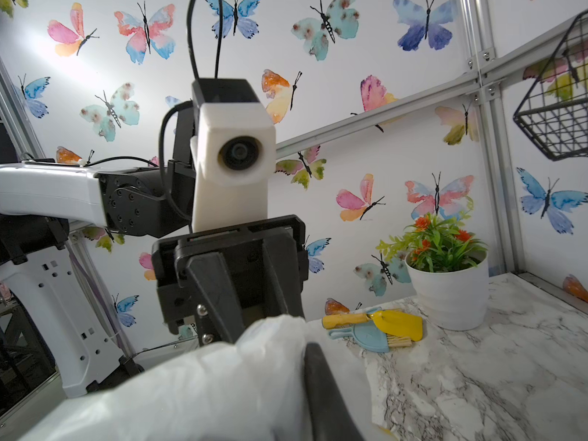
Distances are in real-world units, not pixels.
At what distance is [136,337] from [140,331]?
0.077 feet

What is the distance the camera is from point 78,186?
22.2 centimetres

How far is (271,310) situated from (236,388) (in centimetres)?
6.5

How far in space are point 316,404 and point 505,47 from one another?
2.108 ft

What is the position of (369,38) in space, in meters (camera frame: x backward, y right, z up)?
(-0.537, 0.161, 0.368)

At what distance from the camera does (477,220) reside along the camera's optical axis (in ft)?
1.898

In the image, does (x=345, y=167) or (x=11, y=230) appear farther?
(x=345, y=167)

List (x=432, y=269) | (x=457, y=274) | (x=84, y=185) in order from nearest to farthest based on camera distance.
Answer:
(x=84, y=185) < (x=457, y=274) < (x=432, y=269)

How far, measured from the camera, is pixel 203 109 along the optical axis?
0.102 m

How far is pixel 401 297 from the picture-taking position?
636 mm

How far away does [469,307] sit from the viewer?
1.370 feet

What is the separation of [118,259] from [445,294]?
30.15 inches

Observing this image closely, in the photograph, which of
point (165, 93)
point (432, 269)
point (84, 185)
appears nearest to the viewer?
point (84, 185)

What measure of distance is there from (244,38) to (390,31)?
32.1 centimetres

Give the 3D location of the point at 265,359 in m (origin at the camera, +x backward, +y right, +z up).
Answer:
(-0.073, -0.009, -0.038)

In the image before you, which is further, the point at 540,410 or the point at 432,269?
the point at 432,269

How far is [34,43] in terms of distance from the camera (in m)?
0.568

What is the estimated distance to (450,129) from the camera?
55.1 centimetres

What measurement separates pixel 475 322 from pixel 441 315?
54 mm

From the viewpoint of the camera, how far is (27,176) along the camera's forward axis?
0.802 ft

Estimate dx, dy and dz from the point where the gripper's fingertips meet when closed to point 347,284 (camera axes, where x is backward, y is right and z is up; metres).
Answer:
(-0.548, 0.141, -0.105)

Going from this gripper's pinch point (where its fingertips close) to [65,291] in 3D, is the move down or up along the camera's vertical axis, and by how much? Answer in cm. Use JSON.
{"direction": "down", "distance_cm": 4.3}

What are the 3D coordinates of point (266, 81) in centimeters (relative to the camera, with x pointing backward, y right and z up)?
(-57.7, -6.4, 30.5)

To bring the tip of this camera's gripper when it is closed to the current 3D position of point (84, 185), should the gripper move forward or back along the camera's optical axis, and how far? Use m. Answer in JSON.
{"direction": "forward", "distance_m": 0.123}

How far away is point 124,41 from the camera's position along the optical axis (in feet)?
1.881

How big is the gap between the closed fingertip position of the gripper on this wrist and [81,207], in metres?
0.248

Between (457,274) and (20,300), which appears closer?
(20,300)
